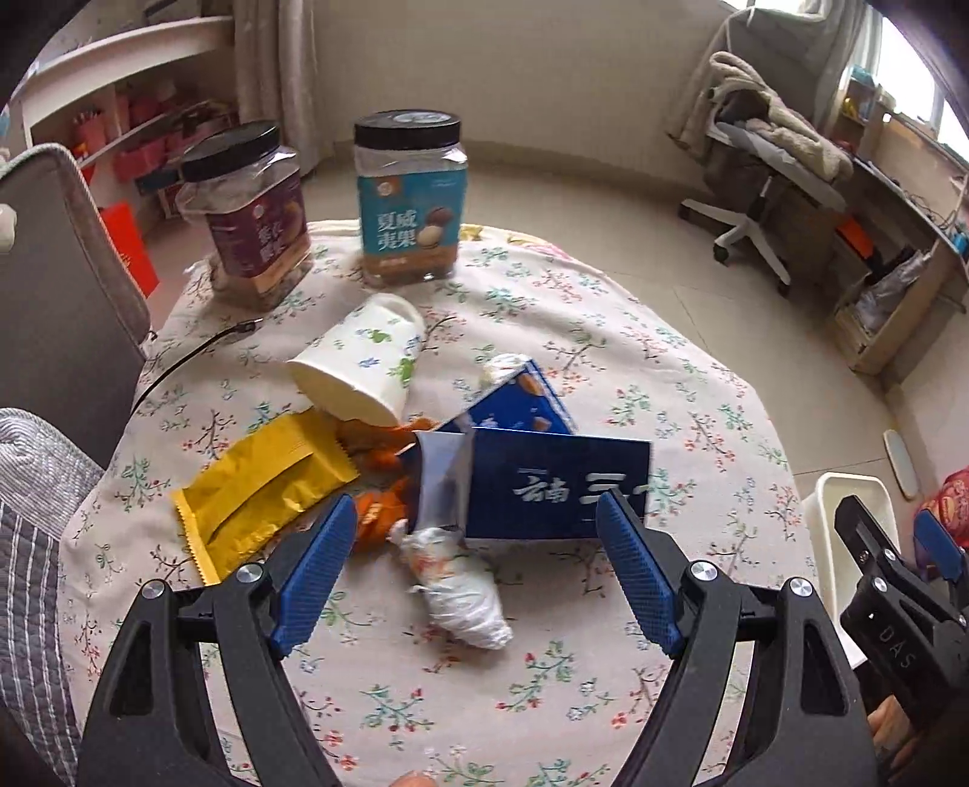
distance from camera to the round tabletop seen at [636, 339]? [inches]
around 13.1 in
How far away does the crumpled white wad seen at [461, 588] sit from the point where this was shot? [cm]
around 17.7 cm
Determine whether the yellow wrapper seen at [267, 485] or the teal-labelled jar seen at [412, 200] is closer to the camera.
the yellow wrapper
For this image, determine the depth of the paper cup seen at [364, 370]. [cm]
around 22.4 cm
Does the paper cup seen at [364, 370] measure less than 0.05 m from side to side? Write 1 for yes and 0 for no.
0
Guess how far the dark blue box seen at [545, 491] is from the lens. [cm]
around 18.3 cm
